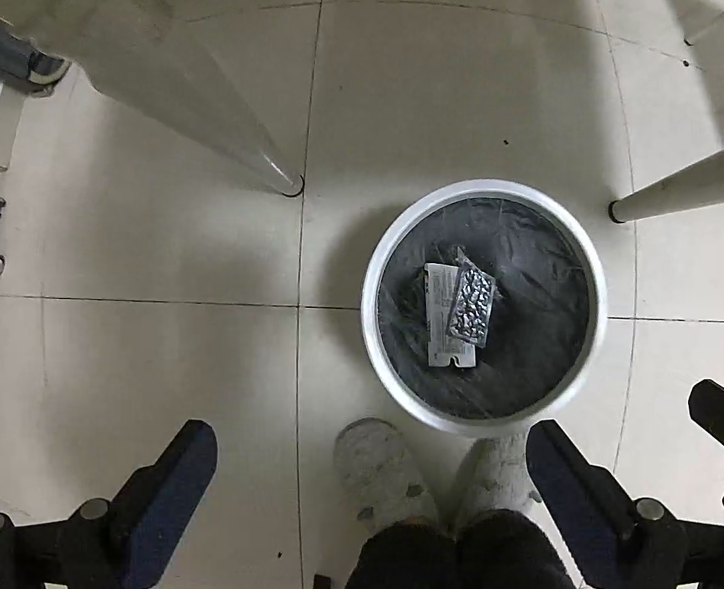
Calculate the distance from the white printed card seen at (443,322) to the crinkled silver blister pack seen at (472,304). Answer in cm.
5.0

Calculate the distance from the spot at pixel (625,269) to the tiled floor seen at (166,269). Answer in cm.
79.4

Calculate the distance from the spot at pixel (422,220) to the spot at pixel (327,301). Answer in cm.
26.5

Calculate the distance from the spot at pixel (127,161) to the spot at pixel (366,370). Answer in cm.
58.3

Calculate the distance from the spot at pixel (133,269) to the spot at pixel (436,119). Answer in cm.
58.1

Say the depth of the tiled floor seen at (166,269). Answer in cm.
64.0

